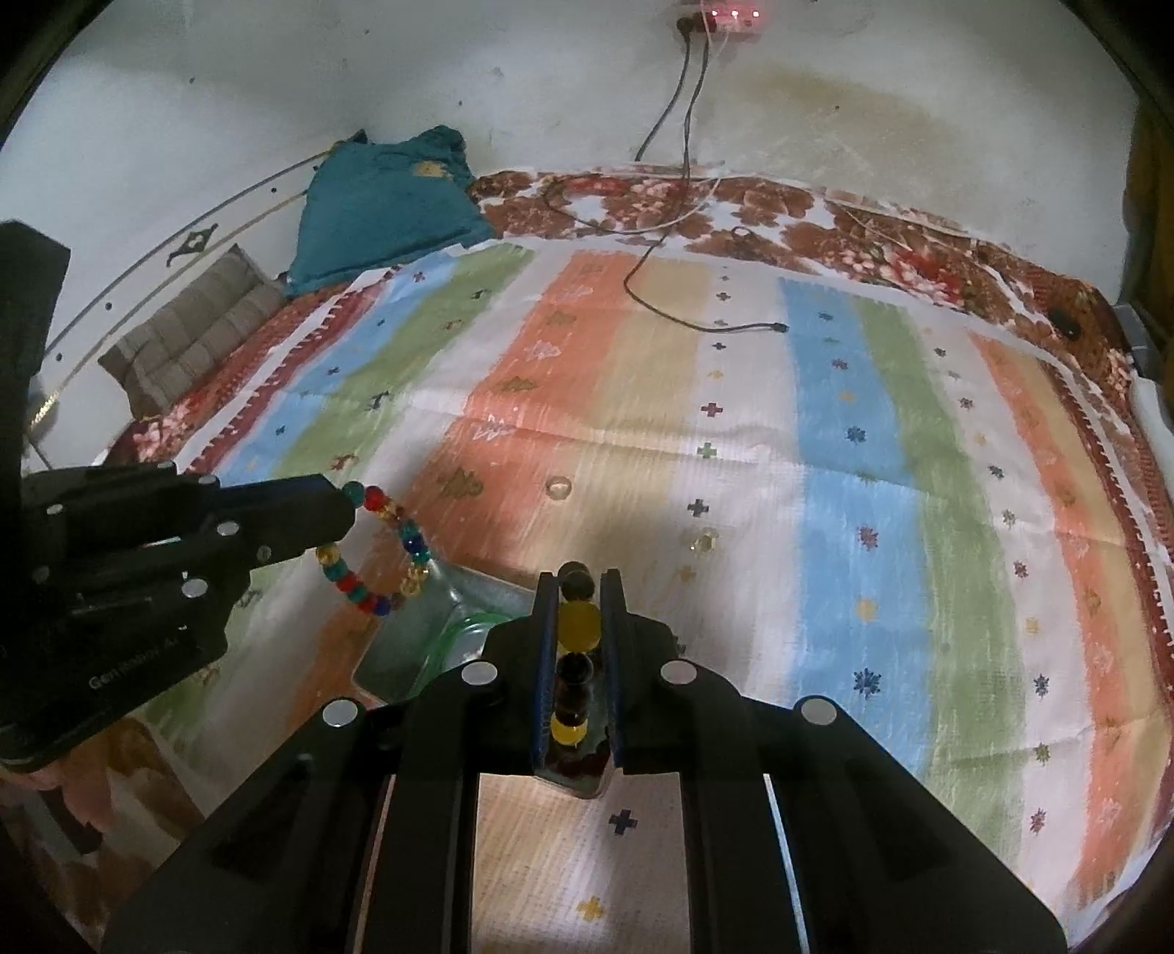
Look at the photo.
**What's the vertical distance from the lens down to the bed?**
28.1 cm

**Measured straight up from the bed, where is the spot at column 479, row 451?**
0.0 cm

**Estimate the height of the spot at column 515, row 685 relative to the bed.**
19.6 cm

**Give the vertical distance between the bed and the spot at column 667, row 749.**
20.0 cm

